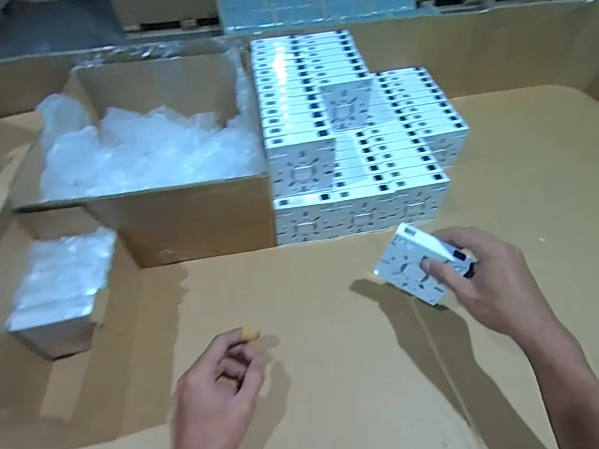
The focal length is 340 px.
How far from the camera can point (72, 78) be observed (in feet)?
1.809

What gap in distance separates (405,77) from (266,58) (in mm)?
294

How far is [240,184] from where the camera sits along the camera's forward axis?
1.402 ft

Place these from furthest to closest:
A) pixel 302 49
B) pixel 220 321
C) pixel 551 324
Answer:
pixel 302 49 → pixel 220 321 → pixel 551 324

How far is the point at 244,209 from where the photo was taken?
0.465 m

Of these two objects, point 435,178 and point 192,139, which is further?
point 192,139

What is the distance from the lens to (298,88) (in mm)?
494

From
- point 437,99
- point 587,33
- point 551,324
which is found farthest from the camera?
point 587,33

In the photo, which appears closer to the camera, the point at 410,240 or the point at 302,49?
the point at 410,240

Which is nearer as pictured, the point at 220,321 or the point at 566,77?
the point at 220,321

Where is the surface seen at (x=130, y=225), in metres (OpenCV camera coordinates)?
(-0.217, 0.001, 0.438)

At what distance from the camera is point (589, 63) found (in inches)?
29.18

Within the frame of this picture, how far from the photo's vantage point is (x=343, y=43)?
0.580 metres

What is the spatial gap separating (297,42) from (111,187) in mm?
389

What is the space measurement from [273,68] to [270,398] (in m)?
0.470

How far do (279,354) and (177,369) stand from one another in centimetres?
12.5

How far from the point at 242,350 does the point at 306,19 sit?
8.383ft

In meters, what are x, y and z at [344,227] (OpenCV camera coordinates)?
(0.069, 0.004, 0.523)

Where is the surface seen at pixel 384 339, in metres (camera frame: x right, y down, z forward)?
(0.108, 0.147, 0.434)

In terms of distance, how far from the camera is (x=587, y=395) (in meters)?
0.273

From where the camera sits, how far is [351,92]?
52.2 centimetres

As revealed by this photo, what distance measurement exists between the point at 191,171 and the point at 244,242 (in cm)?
12.6

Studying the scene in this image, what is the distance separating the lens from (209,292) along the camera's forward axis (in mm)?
483
